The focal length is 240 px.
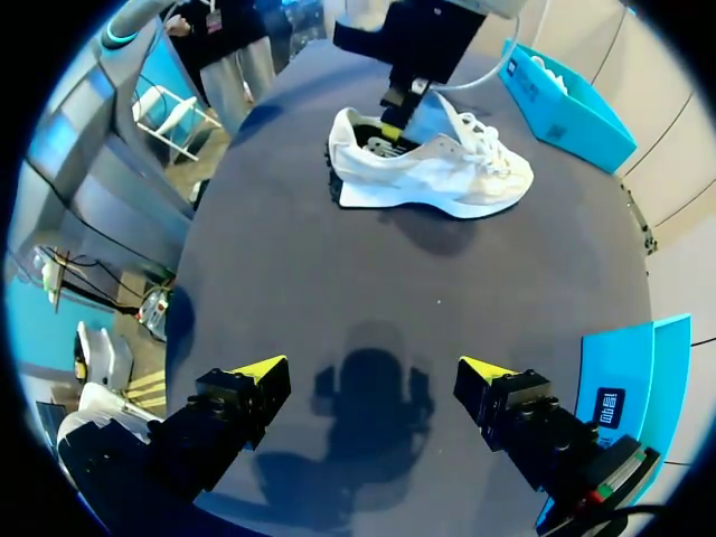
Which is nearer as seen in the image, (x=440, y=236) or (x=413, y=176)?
(x=413, y=176)

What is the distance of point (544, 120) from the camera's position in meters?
0.312

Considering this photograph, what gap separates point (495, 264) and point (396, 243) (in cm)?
13.3

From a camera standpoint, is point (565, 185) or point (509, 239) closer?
point (509, 239)

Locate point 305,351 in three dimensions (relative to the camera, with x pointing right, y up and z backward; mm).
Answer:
(-79, -89, -256)

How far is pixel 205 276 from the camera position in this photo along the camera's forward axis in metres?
0.284

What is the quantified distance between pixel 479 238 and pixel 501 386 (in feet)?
0.824

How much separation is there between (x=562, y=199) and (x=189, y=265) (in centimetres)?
64.7

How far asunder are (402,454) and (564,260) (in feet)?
1.181

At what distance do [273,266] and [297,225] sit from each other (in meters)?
0.064

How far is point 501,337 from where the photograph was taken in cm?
25.4

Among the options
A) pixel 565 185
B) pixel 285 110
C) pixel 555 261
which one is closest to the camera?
pixel 555 261

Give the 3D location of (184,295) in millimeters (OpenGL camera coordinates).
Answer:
(-293, -32, -276)

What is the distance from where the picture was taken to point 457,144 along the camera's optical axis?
0.202 metres

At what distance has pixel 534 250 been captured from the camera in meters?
0.285

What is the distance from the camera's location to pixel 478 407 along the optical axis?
0.089 metres

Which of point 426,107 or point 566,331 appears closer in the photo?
point 426,107

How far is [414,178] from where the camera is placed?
0.241m

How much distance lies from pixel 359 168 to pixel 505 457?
0.407 metres

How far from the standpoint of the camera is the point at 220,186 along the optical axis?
0.331 metres

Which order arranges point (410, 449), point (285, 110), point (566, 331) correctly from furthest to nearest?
1. point (285, 110)
2. point (566, 331)
3. point (410, 449)

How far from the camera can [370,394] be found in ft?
0.792

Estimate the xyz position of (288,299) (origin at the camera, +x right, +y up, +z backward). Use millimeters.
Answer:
(-105, -29, -274)
